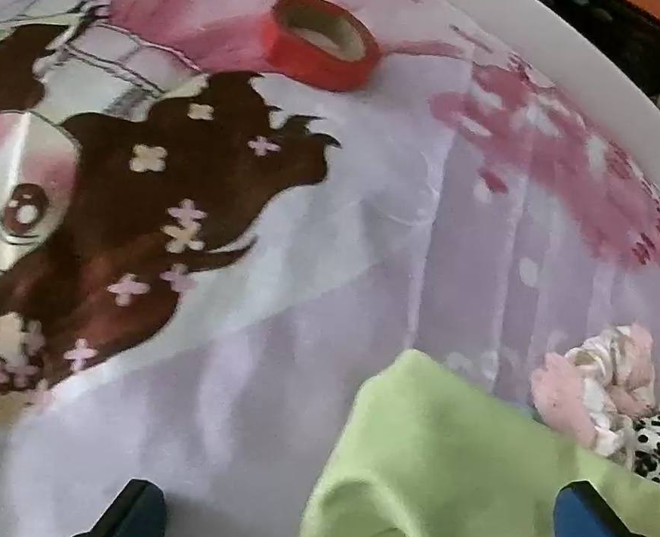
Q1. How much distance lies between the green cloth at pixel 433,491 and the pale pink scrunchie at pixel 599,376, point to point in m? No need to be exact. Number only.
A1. 0.09

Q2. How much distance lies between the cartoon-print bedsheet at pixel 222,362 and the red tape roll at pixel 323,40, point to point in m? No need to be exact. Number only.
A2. 0.16

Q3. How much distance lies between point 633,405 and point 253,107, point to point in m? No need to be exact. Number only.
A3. 0.19

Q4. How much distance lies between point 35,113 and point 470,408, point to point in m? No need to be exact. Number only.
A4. 0.18

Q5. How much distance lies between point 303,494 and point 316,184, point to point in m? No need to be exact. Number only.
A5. 0.11

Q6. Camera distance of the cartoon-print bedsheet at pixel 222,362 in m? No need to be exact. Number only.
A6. 0.13

